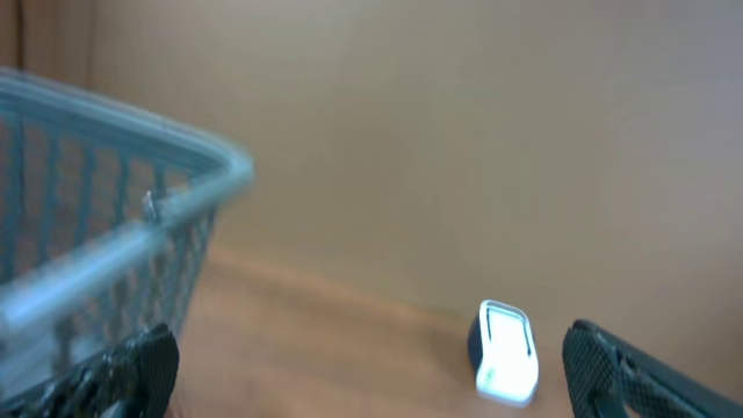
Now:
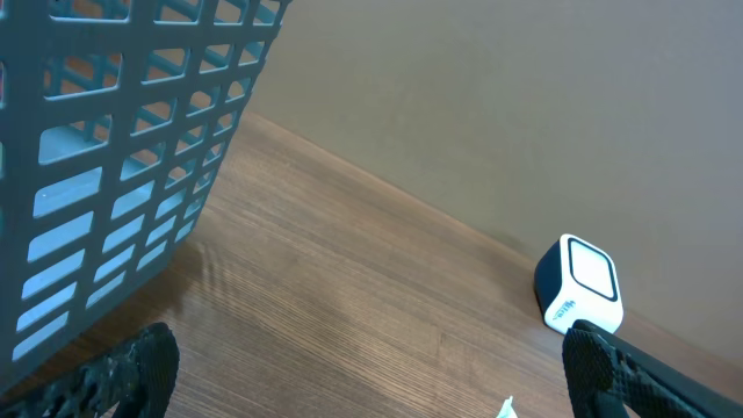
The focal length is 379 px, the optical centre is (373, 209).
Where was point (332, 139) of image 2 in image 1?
[279, 252]
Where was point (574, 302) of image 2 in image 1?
[494, 369]
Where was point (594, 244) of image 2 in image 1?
[517, 304]
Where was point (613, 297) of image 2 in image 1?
[528, 351]
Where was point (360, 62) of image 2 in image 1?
[292, 188]
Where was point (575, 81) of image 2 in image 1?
[465, 181]
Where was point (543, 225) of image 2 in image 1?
[471, 296]
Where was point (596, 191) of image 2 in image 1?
[505, 261]
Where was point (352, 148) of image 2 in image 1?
[297, 257]
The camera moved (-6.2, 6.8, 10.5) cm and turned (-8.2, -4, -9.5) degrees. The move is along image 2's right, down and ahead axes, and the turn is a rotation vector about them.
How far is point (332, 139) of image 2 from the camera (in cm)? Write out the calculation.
In image 1: (279, 252)
Lens distortion: small
Without the rotation = (279, 252) rotated by (8.2, 4, 9.5) degrees = (306, 184)
Shift in y = 184 - 139 = 45 px
Pixels from centre = 184 - 209 = -25 px
Depth = (focal length × move down - pixels from centre × move ahead) / shift = (379 × 6.8 - (-25) × 10.5) / 45 = (2577.2 - (-262.5)) / 45 = 2839.7 / 45 = 63.1 cm
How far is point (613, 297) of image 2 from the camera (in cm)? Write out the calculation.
In image 1: (528, 351)
Lens distortion: small
Without the rotation = (528, 351) rotated by (8.2, 4, 9.5) degrees = (531, 320)
Shift in x = 531 - 613 = -82 px
Pixels from centre = 531 - 373 = 158 px
Depth = (focal length × move right - pixels from centre × move ahead) / shift = (379 × (-6.2) - 158 × 10.5) / (-82) = (-2349.8 - 1659) / (-82) = -4008.8 / (-82) = 48.9 cm
